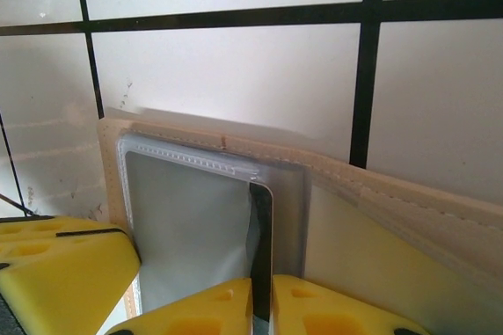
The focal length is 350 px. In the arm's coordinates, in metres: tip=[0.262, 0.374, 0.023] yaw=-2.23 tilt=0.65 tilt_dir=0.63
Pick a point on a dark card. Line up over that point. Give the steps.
Dark card: at (262, 224)
Spot straight below the gripper: (267, 289)
Error right in the image ≈ -0.002 m
Error up in the image ≈ 0.017 m
Image right, in the arm's axes = (cos(yaw), sin(yaw)) = (cos(-2.23), sin(-2.23)) = (-0.612, -0.790)
Image up, in the arm's axes = (-sin(yaw), cos(yaw)) = (0.790, -0.612)
Move = error right × image right + error up × image up = -0.002 × (-0.612, -0.790) + 0.017 × (0.790, -0.612) = (0.015, -0.009) m
New position = tip + move = (0.262, 0.374) + (0.015, -0.009) = (0.277, 0.365) m
Distance to move = √(0.015² + (-0.009)²) = 0.017 m
Lined up before the move (within 0.02 m)? 0.017 < 0.02, so yes
